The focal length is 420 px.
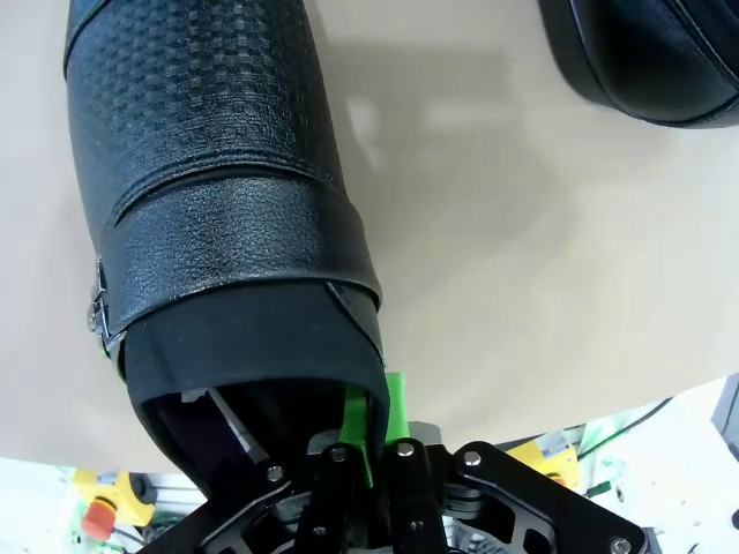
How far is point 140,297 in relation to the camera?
80 millimetres

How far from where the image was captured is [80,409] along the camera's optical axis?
0.200 metres

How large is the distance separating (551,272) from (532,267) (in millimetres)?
11

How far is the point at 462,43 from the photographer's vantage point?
0.457ft

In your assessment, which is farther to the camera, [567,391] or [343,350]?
[567,391]

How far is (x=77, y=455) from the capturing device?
217 millimetres

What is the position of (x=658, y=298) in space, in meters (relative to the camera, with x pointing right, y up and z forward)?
(0.161, -0.008, 0.197)

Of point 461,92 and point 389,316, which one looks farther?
point 389,316

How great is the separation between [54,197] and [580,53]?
23.8 centimetres

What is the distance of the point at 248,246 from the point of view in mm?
85

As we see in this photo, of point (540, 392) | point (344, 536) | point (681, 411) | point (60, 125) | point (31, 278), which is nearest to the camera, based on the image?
point (344, 536)

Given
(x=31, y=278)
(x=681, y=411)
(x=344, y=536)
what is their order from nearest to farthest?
(x=344, y=536)
(x=31, y=278)
(x=681, y=411)

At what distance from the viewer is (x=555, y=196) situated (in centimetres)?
16.8

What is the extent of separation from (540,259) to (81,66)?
196 millimetres

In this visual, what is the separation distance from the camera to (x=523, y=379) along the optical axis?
0.210m

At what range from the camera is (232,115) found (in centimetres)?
9.1

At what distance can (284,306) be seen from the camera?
0.278 ft

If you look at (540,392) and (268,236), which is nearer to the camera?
(268,236)

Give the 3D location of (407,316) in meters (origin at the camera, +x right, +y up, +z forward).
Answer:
(0.016, -0.015, 0.188)

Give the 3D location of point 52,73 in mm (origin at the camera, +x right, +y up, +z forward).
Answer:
(-138, 91, 126)

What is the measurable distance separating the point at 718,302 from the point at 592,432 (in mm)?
257

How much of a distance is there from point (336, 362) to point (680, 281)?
212 mm

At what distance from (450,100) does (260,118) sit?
0.085m
